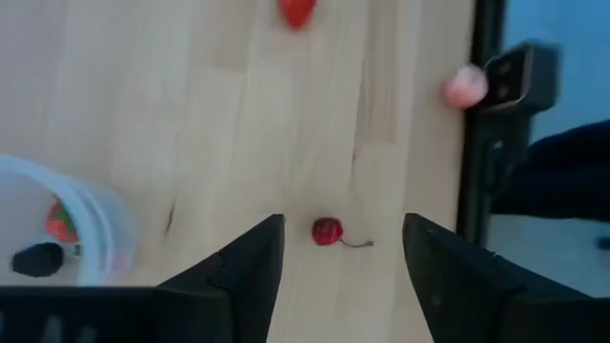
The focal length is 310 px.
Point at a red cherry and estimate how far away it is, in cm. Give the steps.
Position in the image: (327, 232)
Opposite edges: (312, 231), (342, 231)
Span in the image = 342 - 312 = 30 px
Physical span ≈ 2.4 cm
Depth = focal length · physical span / span in the image = 310 · 2.4 / 30 = 24.8 cm
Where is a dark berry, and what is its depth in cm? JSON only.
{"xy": [38, 259], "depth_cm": 20.7}
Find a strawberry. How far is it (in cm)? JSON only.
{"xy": [61, 221], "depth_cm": 19.8}
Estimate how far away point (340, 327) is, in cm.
25.2
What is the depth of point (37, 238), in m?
0.229
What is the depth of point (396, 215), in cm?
26.3
